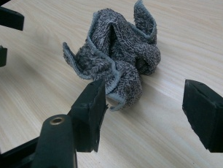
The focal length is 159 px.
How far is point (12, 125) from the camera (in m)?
0.206
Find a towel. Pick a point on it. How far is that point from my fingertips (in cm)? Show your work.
Where the fingertips would meet: pixel (143, 89), depth ≈ 11.2 cm
Towel: pixel (117, 58), depth ≈ 18.3 cm
Forward = object depth - fingertip depth = 18.3 - 11.2 = 7.1 cm
Right of the fingertips ≈ -2.4 cm
Down from the fingertips ≈ -3.1 cm
Total distance = √(forward² + right² + down²) = √(7.1² + (-2.4)² + (-3.1)²) = 8.1 cm
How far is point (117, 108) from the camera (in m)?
0.172
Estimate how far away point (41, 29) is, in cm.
31.9
